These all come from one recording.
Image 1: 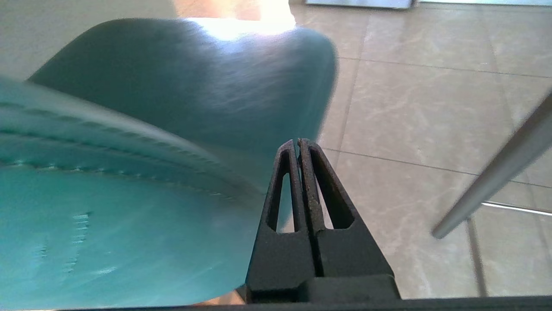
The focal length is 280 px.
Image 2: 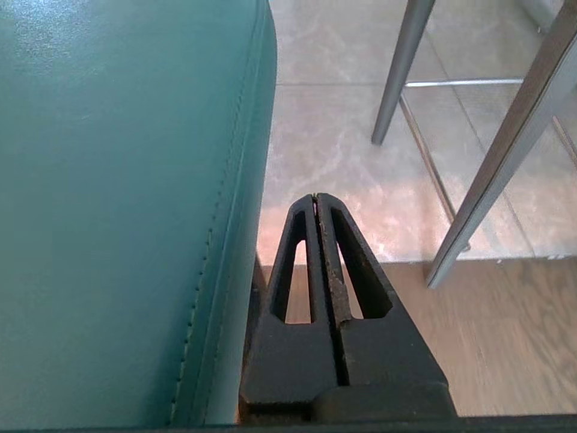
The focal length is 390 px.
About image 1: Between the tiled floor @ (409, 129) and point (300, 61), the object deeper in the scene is the tiled floor @ (409, 129).
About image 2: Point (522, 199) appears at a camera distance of 0.946 m.
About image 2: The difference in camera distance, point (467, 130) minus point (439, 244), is 0.229 m.
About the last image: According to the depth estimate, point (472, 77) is 1.239 m from the camera.
